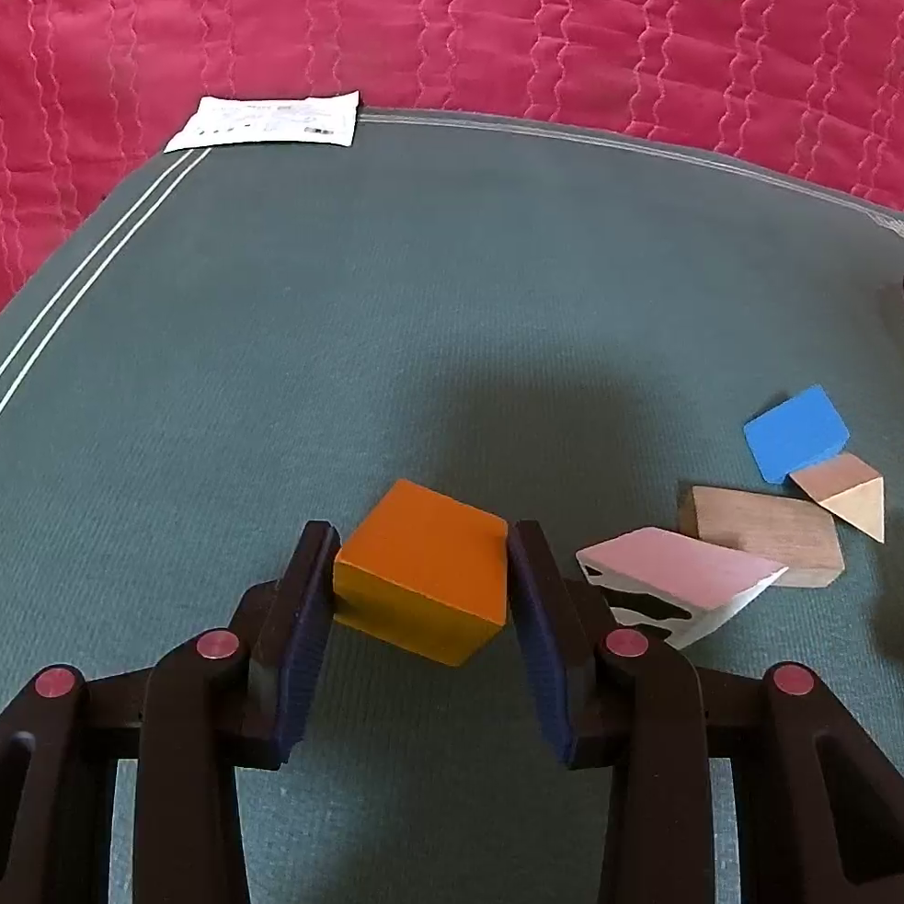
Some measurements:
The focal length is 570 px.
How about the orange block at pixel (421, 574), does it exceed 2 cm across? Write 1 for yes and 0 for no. 1
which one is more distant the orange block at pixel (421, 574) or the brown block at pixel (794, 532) the brown block
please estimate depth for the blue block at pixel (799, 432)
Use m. 0.182 m
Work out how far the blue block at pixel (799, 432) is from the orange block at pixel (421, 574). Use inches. 6.7 in
